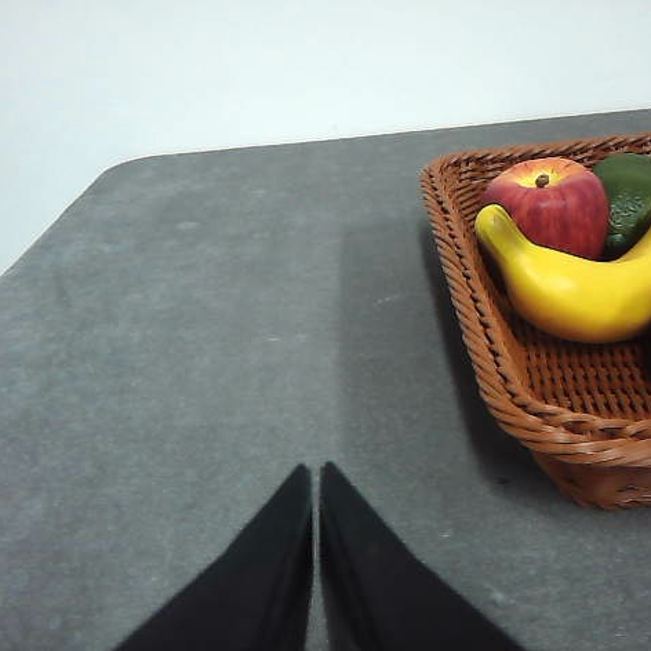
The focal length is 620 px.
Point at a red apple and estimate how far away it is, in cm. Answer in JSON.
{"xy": [552, 196], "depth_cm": 32.6}
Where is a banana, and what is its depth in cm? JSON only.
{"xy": [579, 299], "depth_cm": 29.2}
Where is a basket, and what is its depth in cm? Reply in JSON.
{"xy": [614, 440], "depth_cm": 19.9}
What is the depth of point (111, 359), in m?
0.378
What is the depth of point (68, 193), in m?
0.740
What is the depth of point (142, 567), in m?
0.250
